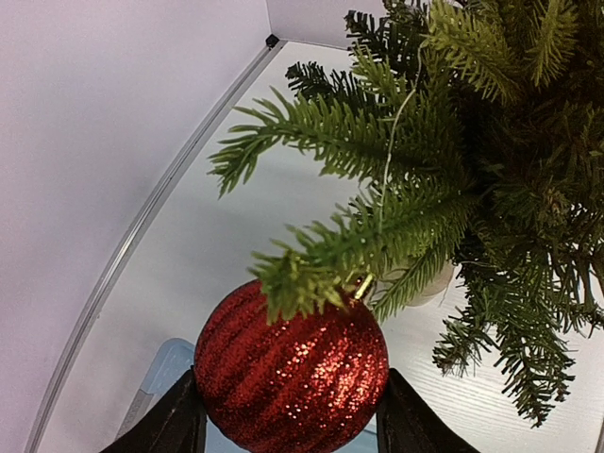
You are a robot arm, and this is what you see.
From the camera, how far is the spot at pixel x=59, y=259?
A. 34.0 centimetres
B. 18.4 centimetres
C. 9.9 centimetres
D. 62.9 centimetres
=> A. 34.0 centimetres
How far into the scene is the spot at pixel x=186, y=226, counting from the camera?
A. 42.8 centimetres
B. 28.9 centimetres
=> A. 42.8 centimetres
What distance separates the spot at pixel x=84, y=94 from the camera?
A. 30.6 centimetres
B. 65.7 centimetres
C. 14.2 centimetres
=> A. 30.6 centimetres
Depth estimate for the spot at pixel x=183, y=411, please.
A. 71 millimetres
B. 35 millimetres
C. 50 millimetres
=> A. 71 millimetres
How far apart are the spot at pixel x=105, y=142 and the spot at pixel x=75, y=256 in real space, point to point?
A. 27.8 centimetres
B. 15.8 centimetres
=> B. 15.8 centimetres
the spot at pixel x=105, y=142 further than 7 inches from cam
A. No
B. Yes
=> B. Yes
